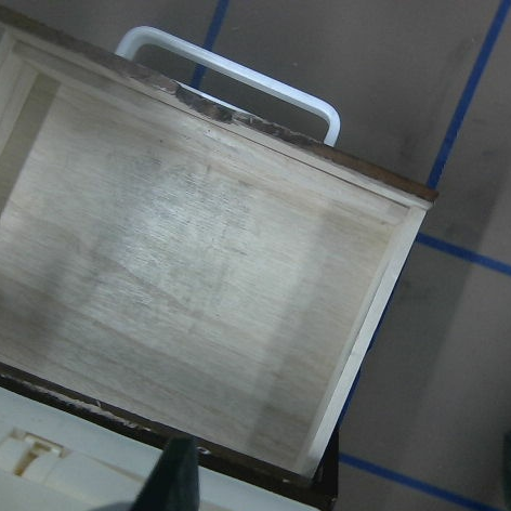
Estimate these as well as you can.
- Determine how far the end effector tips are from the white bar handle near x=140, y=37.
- Estimated at 31.8 cm.
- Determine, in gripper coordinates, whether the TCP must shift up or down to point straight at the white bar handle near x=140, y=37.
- Move the gripper up.
